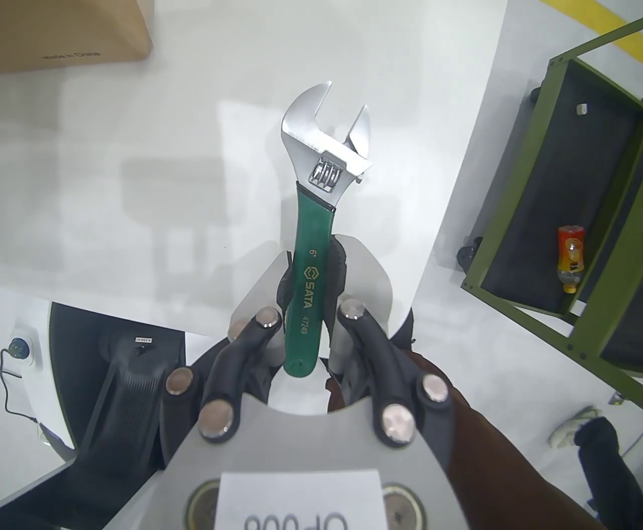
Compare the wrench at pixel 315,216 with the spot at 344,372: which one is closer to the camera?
The spot at 344,372, it seems.
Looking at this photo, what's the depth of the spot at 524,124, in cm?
66.1 centimeters.
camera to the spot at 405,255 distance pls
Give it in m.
Estimated at 0.154 meters.
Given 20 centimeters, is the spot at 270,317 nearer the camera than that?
yes
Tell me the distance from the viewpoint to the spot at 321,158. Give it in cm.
10.5 centimeters from the camera.
